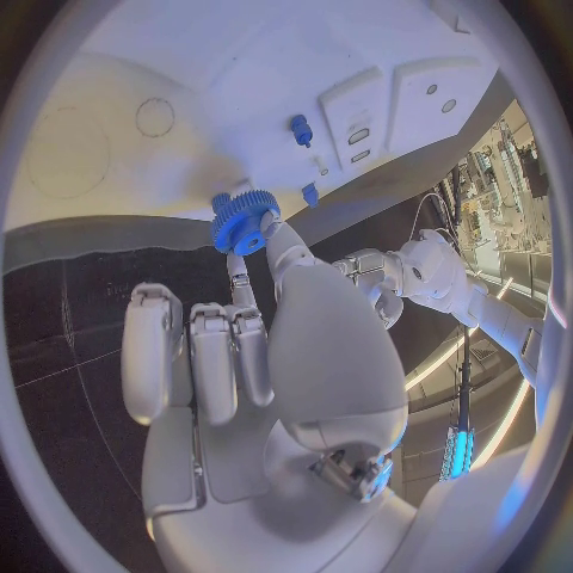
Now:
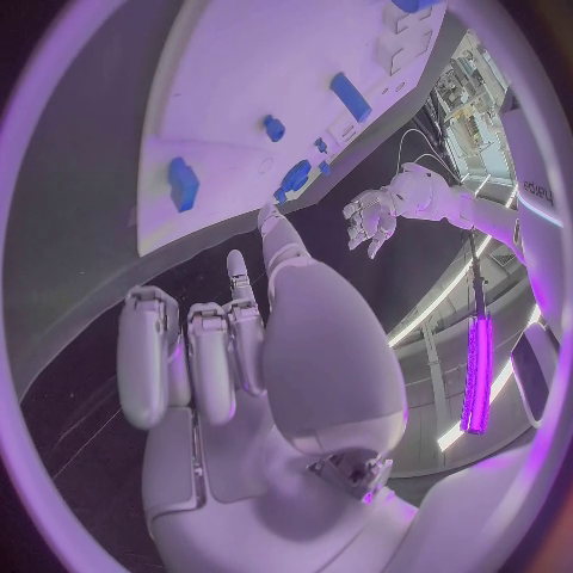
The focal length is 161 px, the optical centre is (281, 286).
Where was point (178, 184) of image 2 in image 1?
moved
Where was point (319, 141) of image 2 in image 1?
[300, 119]
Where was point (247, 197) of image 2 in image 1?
[148, 185]
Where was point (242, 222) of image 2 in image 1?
[165, 231]
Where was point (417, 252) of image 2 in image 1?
[398, 335]
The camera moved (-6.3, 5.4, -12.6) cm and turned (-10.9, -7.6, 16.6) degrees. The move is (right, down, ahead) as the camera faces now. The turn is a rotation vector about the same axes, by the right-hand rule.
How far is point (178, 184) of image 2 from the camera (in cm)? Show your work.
Same point in image 1: it moved, so can't triangulate
Depth by eye ≈ 8.4 cm
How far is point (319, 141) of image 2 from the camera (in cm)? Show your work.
Same point in image 1: (300, 119)
Lens distortion: too large to triangulate
Depth by eye ≈ 20.2 cm
